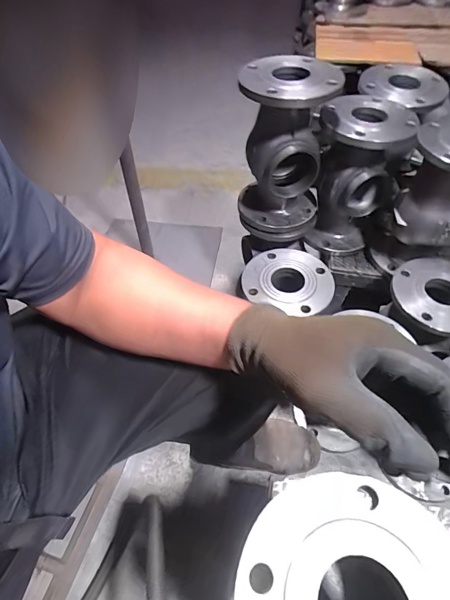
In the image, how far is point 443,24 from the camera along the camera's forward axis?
1055 mm

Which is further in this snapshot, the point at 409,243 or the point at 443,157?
the point at 409,243

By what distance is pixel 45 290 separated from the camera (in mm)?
326

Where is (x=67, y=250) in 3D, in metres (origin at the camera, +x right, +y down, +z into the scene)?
(-0.139, -0.044, 0.317)

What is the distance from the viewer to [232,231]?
113.9 centimetres

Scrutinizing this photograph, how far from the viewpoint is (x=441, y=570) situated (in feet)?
0.854

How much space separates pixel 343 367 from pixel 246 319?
8.3 centimetres

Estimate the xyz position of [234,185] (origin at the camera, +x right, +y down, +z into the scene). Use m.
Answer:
(0.033, -0.403, 1.254)

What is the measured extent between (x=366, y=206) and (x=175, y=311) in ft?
1.993

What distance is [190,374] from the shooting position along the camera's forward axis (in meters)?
0.345

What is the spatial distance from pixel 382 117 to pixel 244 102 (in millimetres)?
477

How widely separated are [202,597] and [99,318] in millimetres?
567

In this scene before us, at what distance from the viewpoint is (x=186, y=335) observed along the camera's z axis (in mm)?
305

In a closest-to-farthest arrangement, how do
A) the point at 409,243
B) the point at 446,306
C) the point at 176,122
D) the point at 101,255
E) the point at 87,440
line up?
the point at 101,255, the point at 87,440, the point at 446,306, the point at 409,243, the point at 176,122

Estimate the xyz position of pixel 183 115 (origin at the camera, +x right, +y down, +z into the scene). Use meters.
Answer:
(-0.150, -0.668, 1.293)

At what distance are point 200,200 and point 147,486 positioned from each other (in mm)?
888

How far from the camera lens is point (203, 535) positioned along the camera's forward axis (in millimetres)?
672

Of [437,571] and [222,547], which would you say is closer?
[437,571]

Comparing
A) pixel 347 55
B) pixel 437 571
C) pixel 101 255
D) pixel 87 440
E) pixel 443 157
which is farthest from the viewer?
pixel 347 55

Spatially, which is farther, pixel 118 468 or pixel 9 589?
pixel 118 468

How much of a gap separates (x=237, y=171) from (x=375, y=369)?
1128mm

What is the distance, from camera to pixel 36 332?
402 mm

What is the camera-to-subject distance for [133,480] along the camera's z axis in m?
0.739
